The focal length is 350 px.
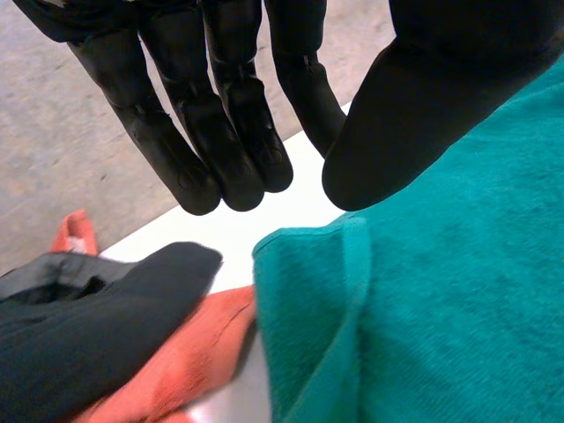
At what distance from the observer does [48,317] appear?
8.03 inches

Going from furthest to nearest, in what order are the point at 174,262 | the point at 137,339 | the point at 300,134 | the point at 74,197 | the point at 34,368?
1. the point at 300,134
2. the point at 74,197
3. the point at 174,262
4. the point at 137,339
5. the point at 34,368

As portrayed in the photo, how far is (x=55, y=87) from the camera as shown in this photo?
48.8cm

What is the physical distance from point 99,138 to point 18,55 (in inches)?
5.47

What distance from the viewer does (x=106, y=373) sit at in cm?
19.9

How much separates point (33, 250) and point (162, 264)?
1.156 feet

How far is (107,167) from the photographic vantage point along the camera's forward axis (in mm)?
540

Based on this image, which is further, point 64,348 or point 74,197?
point 74,197

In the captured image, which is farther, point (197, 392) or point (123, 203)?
point (123, 203)

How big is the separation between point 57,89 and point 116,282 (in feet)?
1.197

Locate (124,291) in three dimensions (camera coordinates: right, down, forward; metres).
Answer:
(-0.120, 0.059, 0.262)

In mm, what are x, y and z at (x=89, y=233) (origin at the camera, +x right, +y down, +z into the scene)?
(-301, 30, 535)

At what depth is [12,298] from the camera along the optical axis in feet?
1.237

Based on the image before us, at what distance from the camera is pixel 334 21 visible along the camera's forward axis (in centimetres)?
67.5

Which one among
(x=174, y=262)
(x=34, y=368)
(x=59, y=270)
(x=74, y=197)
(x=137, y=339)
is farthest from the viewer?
(x=74, y=197)

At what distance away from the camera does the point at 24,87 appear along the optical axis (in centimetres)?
47.2

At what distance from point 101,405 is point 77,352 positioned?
0.110 ft

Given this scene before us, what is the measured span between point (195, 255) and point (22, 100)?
37.8 cm

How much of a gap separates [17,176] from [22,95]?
0.113 m

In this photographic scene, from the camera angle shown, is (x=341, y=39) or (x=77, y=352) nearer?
(x=77, y=352)

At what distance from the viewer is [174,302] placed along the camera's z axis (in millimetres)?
257

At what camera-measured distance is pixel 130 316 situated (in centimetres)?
22.7

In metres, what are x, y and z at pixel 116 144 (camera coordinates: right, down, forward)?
(-0.260, -0.110, 0.540)
